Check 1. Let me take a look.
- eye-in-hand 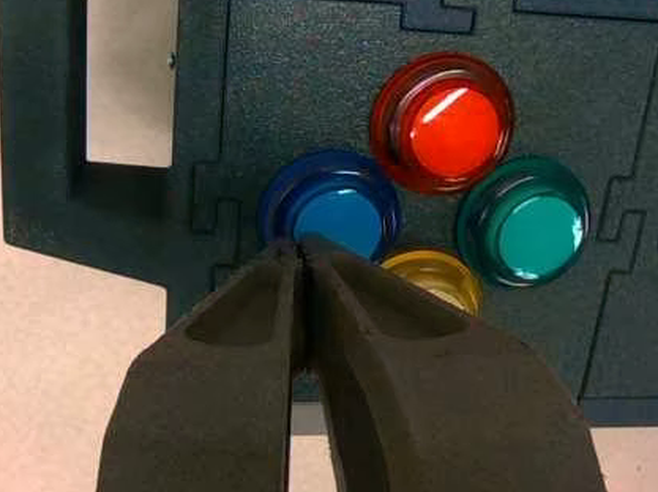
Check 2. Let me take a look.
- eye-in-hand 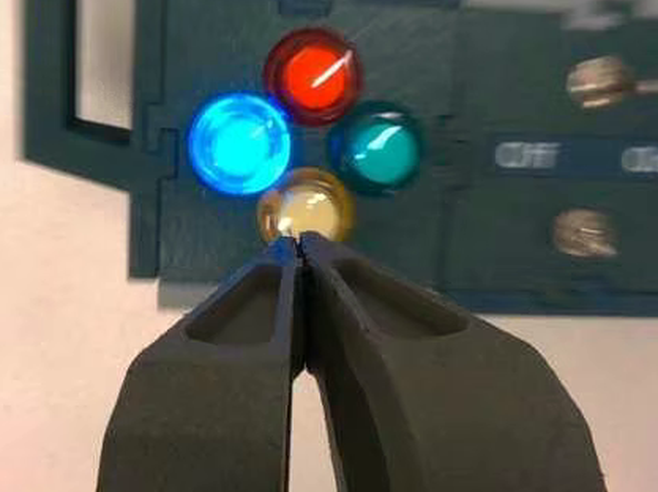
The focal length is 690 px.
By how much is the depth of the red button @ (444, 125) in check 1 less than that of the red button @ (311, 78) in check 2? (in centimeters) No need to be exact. 8
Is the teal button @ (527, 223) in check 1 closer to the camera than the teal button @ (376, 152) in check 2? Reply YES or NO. YES.
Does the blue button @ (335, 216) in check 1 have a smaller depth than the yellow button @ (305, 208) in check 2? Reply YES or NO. YES.
